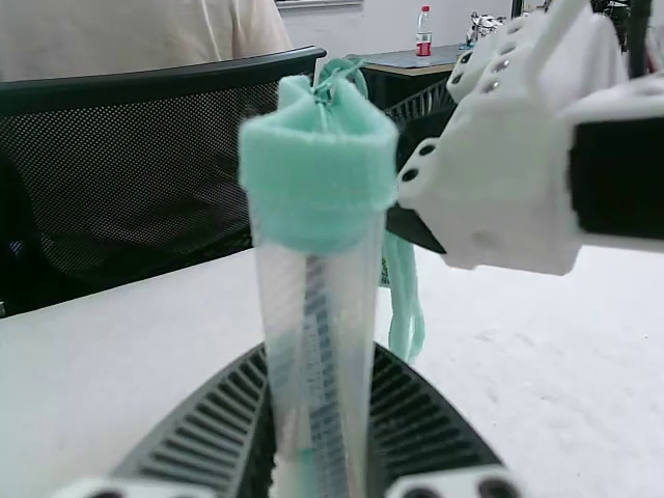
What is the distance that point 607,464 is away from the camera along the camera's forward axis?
234 millimetres

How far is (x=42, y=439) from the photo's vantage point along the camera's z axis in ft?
0.942

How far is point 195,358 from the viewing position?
12.89 inches

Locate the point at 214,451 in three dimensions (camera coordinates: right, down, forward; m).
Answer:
(-0.021, 0.037, 0.084)

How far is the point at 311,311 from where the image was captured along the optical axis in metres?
0.088

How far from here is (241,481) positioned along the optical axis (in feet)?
0.262

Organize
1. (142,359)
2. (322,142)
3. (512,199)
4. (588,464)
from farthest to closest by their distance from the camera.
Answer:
(142,359)
(588,464)
(512,199)
(322,142)

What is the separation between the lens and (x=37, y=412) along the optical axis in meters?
0.307

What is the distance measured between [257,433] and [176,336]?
281mm

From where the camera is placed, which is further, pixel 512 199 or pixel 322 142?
pixel 512 199

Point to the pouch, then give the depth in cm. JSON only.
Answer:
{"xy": [316, 177], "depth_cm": 7.5}

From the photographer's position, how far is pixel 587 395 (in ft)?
0.901

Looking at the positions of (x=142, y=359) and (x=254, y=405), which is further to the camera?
(x=142, y=359)

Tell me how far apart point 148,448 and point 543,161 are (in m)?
0.095

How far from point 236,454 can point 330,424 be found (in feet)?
0.069

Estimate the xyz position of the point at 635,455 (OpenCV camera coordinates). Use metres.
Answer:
(0.151, 0.105, 0.234)

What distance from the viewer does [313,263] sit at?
0.083m

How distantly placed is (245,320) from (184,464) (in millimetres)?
277
